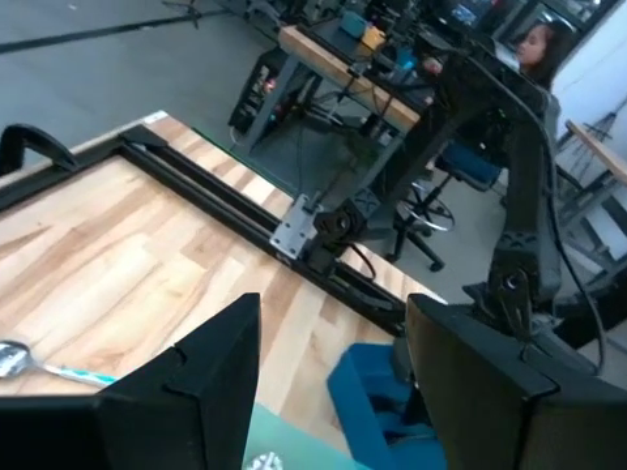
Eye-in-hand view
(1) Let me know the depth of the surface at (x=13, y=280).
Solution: Roughly 0.428 m.
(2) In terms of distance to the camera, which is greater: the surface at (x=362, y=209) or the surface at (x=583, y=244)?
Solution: The surface at (x=583, y=244) is deeper.
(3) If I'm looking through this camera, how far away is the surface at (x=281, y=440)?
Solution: Depth: 0.415 m.
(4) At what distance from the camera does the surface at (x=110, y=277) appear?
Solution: Depth: 0.494 m.
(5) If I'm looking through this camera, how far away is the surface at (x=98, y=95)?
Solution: Approximately 2.190 m.
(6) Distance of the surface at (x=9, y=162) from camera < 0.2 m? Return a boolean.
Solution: false
